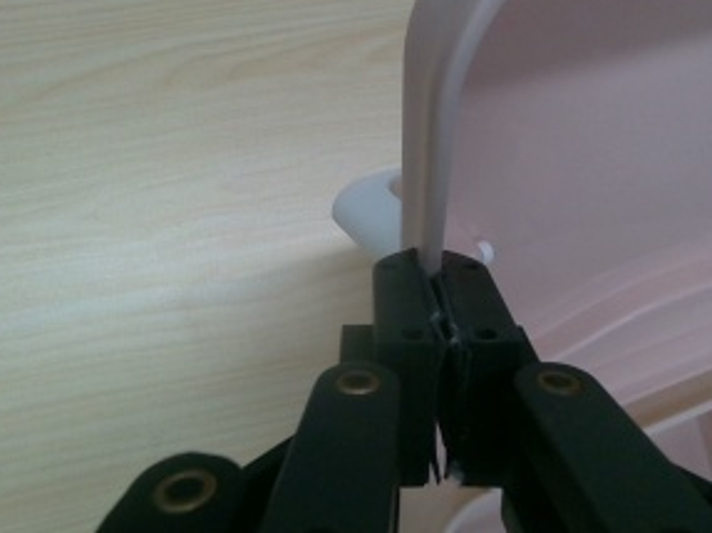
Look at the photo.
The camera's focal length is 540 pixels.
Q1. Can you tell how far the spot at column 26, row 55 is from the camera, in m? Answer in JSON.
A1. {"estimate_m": 0.277}

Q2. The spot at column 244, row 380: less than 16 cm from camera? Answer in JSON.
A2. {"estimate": false}

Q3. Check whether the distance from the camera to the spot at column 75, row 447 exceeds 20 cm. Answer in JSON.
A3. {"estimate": true}

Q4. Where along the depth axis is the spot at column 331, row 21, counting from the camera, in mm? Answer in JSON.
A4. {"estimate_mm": 307}

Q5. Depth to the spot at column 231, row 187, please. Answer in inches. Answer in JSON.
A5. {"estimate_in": 11.5}

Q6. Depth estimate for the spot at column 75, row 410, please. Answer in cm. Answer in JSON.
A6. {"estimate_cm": 27.3}

